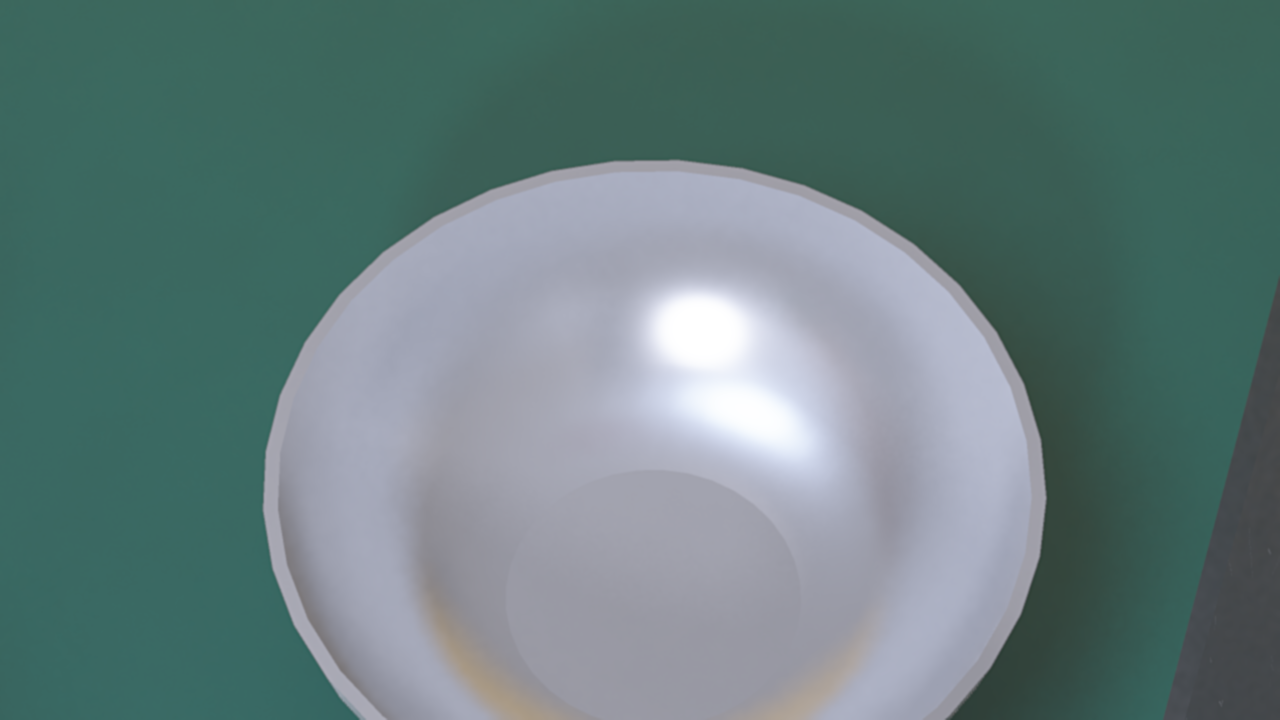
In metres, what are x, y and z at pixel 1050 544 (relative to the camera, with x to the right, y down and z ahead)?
(0.093, 0.042, 0.818)

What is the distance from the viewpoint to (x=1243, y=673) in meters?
0.387

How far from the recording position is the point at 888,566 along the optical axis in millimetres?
802

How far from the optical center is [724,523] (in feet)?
2.678

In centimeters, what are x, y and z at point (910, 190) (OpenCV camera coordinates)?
(6.5, -4.1, 87.2)

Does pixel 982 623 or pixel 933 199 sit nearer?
pixel 982 623

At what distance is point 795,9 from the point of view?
903mm

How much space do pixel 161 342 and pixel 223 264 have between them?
0.026 metres

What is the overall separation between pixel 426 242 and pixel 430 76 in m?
0.104

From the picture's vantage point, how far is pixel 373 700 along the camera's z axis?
2.490 feet

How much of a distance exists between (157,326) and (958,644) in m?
0.210

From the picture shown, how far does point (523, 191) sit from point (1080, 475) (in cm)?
14.4

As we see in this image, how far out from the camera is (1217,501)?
2.705 feet

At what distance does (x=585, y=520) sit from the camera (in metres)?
0.817

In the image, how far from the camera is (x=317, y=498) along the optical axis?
0.783 m
